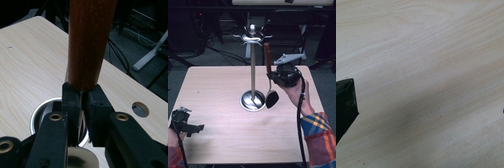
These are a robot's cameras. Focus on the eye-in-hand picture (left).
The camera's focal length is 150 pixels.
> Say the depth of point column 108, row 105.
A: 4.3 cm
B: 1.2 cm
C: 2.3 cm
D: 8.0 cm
D: 8.0 cm
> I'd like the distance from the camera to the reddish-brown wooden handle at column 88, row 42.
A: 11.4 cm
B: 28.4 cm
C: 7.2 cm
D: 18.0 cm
C: 7.2 cm
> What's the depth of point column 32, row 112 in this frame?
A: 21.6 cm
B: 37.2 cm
B: 37.2 cm
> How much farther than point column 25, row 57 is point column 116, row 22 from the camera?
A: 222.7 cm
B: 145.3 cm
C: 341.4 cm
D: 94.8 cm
B: 145.3 cm
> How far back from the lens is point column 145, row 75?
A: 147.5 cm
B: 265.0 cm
A: 147.5 cm
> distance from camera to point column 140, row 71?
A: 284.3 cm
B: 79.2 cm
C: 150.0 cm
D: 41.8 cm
C: 150.0 cm
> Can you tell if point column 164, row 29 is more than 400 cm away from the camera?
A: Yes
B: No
B: No
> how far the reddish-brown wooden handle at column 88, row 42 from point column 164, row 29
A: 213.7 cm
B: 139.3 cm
A: 213.7 cm
